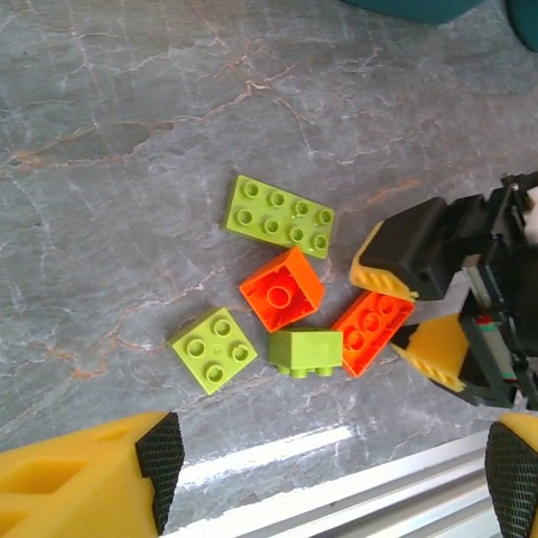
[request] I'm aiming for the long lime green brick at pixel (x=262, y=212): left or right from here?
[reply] Left!
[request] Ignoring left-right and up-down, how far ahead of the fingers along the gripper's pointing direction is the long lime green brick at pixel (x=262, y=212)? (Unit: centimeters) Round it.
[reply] Around 17 centimeters forward.
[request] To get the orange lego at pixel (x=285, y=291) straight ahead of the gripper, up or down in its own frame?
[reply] It's down in the gripper's frame.
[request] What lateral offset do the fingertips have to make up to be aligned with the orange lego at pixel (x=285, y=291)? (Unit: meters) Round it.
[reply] Best guess: 0.03 meters left.
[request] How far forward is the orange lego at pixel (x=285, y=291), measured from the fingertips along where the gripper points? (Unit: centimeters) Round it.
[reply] About 14 centimeters.
